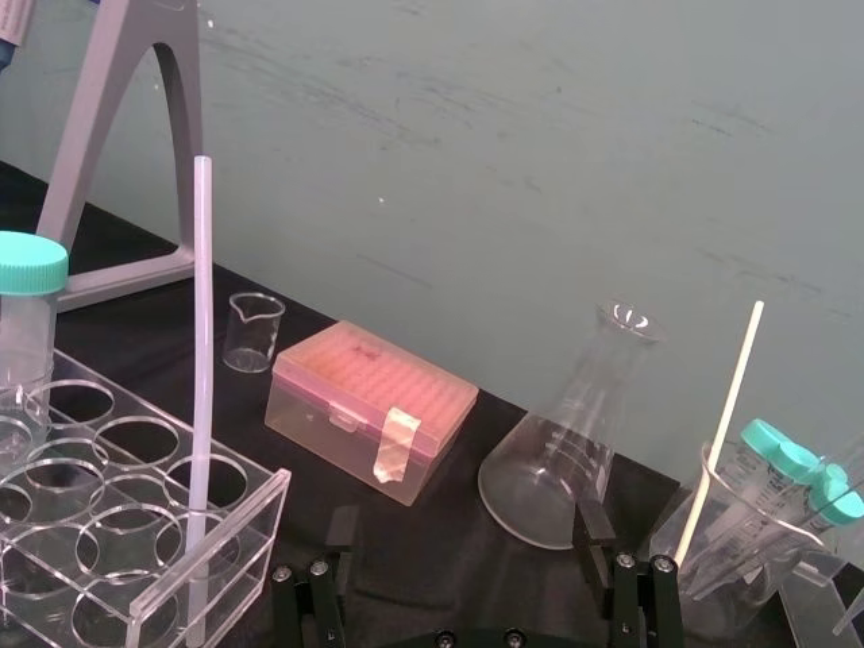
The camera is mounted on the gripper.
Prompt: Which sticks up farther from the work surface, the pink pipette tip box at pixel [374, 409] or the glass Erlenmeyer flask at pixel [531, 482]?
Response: The glass Erlenmeyer flask

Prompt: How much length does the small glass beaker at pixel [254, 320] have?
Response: 5.9 centimeters

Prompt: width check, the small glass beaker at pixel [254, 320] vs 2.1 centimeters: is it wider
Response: Yes

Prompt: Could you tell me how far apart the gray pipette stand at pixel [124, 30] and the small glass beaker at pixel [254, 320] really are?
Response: 20.0 centimeters

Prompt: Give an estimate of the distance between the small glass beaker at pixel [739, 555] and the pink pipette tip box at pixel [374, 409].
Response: 21.9 centimeters

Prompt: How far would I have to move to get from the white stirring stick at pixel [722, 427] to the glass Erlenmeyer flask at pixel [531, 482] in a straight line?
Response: 12.2 centimeters

